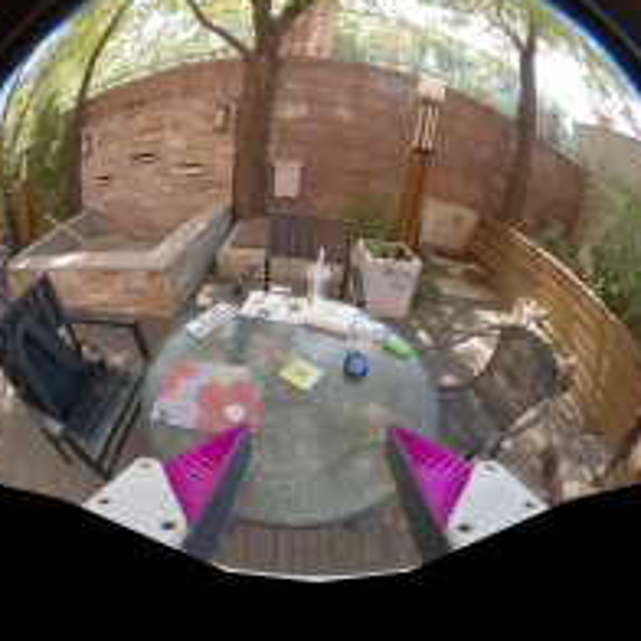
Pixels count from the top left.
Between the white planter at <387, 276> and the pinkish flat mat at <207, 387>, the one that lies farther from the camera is the white planter.
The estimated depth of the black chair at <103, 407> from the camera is 0.82 meters.
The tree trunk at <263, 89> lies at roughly 2.34 meters from the camera.
